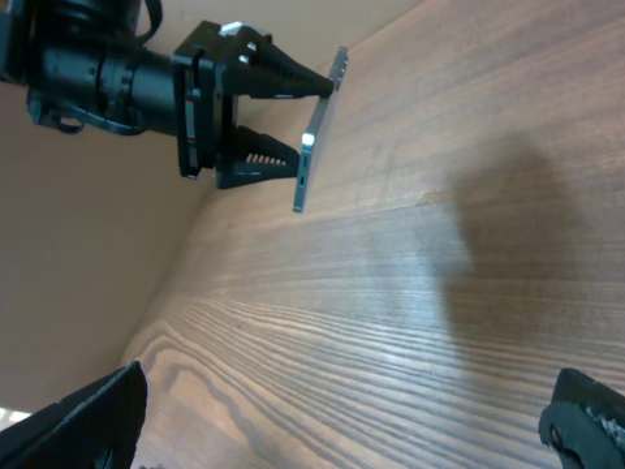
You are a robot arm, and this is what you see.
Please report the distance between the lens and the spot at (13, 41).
275 millimeters
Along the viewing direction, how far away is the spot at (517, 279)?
282 millimeters
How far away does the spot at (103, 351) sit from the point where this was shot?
853 millimeters
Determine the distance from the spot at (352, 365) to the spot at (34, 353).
686 millimeters
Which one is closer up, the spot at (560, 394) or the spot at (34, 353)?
The spot at (560, 394)
